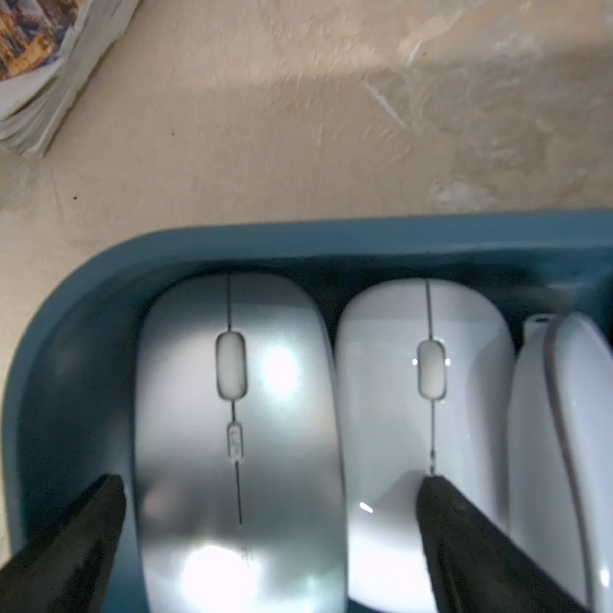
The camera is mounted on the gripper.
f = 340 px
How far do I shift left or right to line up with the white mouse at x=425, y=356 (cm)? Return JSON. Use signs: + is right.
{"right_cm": 4.1}
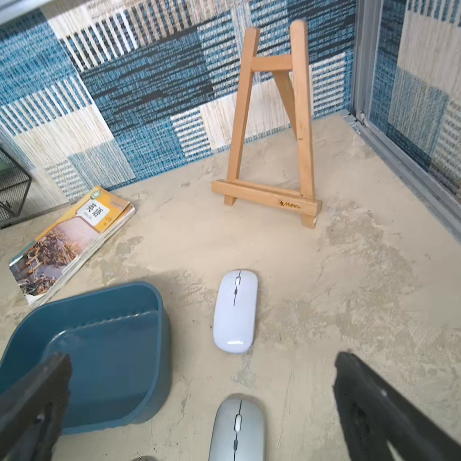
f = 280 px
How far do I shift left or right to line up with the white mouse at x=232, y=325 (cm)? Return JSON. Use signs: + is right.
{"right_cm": 3.8}
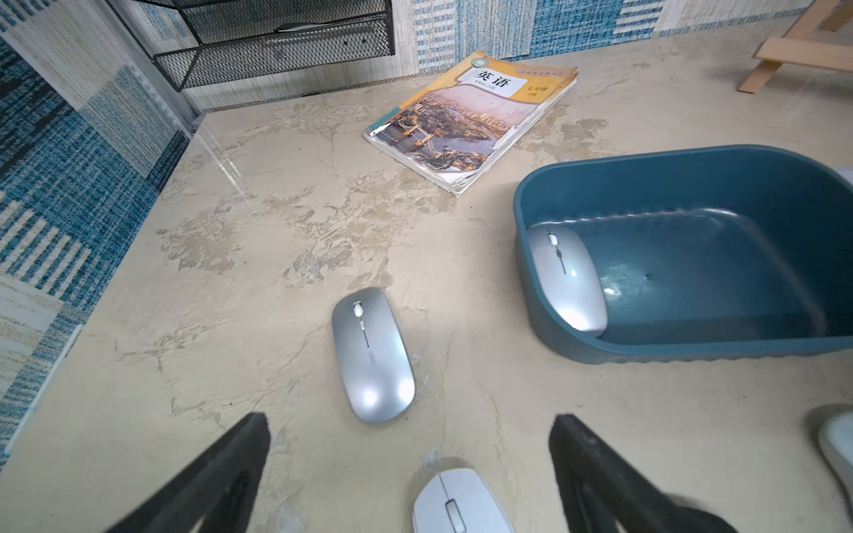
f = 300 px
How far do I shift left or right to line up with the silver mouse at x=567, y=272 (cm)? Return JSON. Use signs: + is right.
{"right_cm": 12.8}
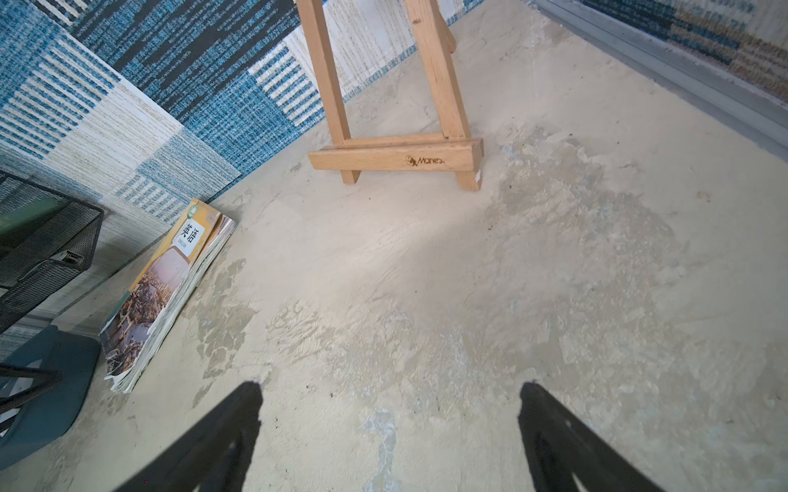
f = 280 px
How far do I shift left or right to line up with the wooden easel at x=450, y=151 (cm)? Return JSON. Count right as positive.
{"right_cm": 4.7}
